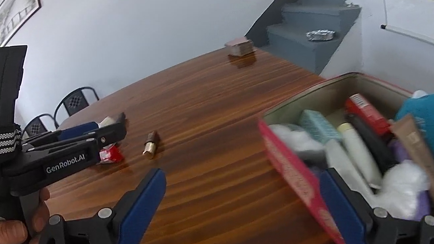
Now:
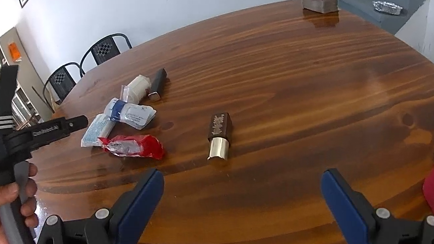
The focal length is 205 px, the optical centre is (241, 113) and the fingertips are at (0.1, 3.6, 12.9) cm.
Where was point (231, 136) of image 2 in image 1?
[158, 143]
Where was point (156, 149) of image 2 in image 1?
[117, 155]
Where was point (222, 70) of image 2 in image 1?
[160, 109]
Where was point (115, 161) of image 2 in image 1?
[93, 169]
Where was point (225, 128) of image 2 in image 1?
[153, 138]
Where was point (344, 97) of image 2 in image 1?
[227, 113]
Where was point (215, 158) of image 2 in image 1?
[146, 152]
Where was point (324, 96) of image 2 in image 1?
[214, 115]
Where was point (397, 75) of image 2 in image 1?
[271, 92]
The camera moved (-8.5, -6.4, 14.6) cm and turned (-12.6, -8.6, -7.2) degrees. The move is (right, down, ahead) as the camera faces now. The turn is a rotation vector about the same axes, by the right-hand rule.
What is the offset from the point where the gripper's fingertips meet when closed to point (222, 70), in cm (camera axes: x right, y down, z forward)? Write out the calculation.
In image 1: (160, 109)
Lens distortion: too large to triangulate
Estimated depth ≈ 33.3 cm
Right of the camera ≈ -3.1 cm
Down from the camera ≈ -7.2 cm
From the fingertips = (right, down, depth) - fingertips = (-3.1, -7.2, 33.3) - (0.1, 3.6, 12.9) = (-3.2, -10.8, 20.4) cm
If I closed now, would that point be between the fingertips? no
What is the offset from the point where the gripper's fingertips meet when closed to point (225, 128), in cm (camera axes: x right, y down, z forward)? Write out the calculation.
In image 1: (153, 138)
Lens distortion: small
Corrected for the turn = (153, 138) rotated by (12.6, 8.6, 7.2) degrees = (188, 84)
Parallax in y = 84 - 128 = -44 px
Pixels from centre = 84 - 113 = -29 px
Depth = (focal length × move down - pixels from centre × move ahead) / parallax = (205 × (-6.4) - (-29) × 14.6) / (-44) = (-1312 - (-423.4)) / (-44) = -888.6 / (-44) = 20.2 cm
Right of the camera = (x - centre x) × depth / focal length = (225 - 241) × 20.2 / 205 = -1.6 cm
Down from the camera = (y - centre y) × depth / focal length = (128 - 113) × 20.2 / 205 = 1.5 cm
From the fingertips = (right, down, depth) - fingertips = (-1.6, 1.5, 20.2) - (0.1, 3.6, 12.9) = (-1.7, -2.1, 7.3) cm
If I closed now, would that point be between the fingertips? no
